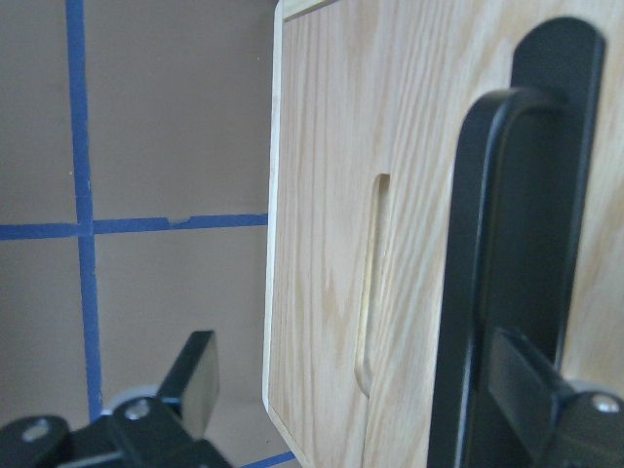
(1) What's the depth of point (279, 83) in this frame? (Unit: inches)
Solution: 13 inches
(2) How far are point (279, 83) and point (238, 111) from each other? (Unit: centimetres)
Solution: 4 centimetres
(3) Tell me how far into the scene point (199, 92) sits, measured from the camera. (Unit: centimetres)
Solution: 33 centimetres
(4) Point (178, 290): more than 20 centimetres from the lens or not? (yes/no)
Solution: Yes
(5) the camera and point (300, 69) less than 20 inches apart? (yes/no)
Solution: Yes
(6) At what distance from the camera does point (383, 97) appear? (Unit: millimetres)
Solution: 223 millimetres
